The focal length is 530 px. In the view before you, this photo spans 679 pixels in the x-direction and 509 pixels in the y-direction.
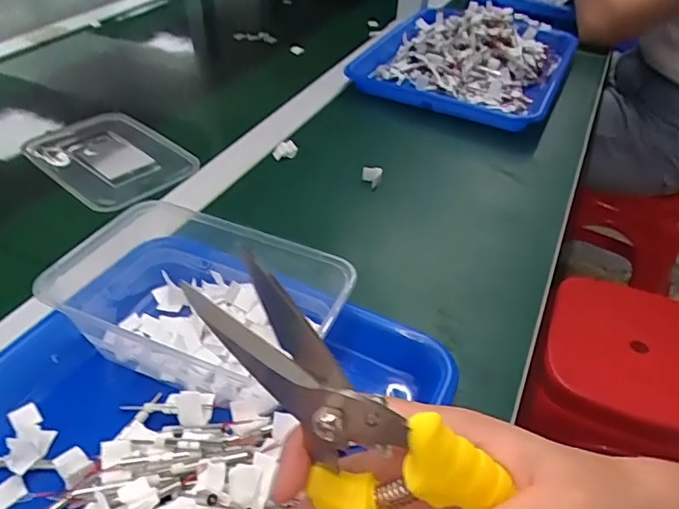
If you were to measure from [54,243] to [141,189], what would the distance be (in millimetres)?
93

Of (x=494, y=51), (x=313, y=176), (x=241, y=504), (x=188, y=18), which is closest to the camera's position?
(x=241, y=504)

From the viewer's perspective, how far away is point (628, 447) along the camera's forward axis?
2.358 ft

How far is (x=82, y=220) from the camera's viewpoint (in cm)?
46.7

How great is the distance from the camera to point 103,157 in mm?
557

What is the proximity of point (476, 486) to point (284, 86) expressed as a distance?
2.538 feet

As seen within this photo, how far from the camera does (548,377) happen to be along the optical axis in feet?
2.33

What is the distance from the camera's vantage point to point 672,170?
3.427 feet

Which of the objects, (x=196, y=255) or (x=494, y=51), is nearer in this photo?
(x=196, y=255)

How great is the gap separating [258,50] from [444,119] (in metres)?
0.35

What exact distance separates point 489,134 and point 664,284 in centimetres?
84.5

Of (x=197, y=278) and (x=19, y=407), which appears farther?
(x=197, y=278)

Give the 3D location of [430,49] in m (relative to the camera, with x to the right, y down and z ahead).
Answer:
(0.129, -0.291, 0.760)

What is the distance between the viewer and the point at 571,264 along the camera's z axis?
1561mm

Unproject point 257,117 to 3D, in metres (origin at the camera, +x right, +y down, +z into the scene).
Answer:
(-0.148, -0.248, 0.963)

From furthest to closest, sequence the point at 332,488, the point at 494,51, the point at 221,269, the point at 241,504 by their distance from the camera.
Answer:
the point at 494,51 > the point at 221,269 > the point at 241,504 > the point at 332,488

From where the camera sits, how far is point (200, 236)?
0.40m

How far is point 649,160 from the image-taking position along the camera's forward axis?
41.57 inches

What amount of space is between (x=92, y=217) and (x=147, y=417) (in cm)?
23.2

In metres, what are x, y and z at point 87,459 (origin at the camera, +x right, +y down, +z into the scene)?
(-0.130, 0.106, 0.276)

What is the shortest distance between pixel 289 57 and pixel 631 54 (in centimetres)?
71.9

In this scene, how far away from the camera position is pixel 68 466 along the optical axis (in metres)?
0.27
